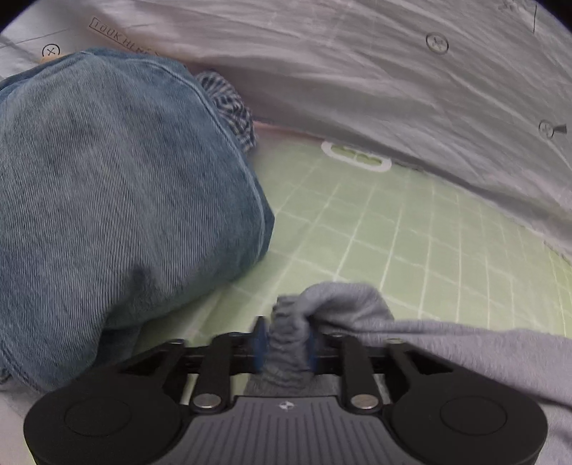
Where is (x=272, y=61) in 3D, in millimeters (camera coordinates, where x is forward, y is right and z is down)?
(259, -16, -241)

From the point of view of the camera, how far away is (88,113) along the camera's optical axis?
0.09 meters

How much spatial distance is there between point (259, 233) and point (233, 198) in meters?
0.04

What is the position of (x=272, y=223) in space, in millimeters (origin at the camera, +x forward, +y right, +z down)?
(196, -10, -27)

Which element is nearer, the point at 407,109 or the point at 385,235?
the point at 385,235

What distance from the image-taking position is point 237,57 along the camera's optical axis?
254 mm

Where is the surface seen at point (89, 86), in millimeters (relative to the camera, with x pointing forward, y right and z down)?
(92, -107, -95)

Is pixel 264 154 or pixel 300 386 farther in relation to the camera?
pixel 264 154

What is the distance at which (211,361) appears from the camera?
3.09 inches

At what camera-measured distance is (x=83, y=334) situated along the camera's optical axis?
0.09 m

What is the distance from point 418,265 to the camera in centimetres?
22.0

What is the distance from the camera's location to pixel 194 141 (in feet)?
0.46

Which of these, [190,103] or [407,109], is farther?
[407,109]

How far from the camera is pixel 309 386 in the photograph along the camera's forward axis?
0.13m

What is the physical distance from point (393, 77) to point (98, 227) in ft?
1.11

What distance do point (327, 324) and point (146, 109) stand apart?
164 mm

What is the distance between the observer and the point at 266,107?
1.066ft

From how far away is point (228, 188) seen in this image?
0.506ft

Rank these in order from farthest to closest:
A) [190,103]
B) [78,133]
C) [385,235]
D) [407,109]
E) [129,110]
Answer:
1. [407,109]
2. [385,235]
3. [190,103]
4. [129,110]
5. [78,133]

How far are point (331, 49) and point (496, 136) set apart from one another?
0.24 m

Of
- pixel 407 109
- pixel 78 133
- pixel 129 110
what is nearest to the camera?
pixel 78 133

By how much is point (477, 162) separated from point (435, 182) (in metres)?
0.07

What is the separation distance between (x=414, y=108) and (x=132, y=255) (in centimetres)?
34.3
